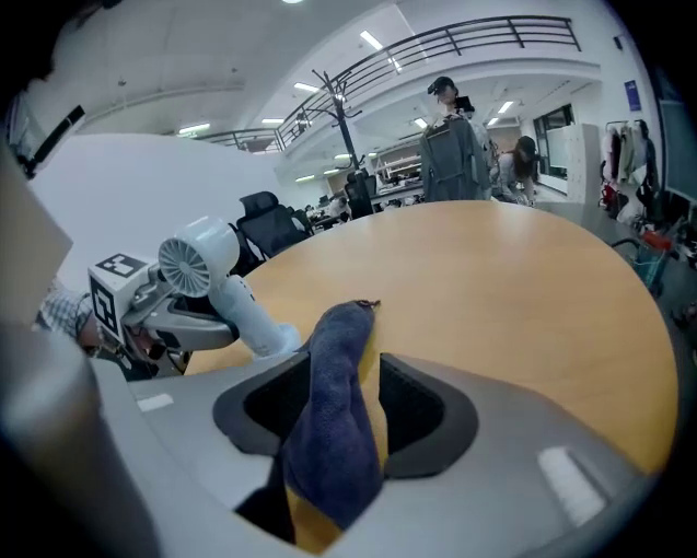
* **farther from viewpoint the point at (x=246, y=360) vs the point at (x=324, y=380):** The point at (x=246, y=360).
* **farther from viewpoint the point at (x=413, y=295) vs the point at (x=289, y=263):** The point at (x=289, y=263).
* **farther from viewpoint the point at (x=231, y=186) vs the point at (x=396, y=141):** The point at (x=396, y=141).
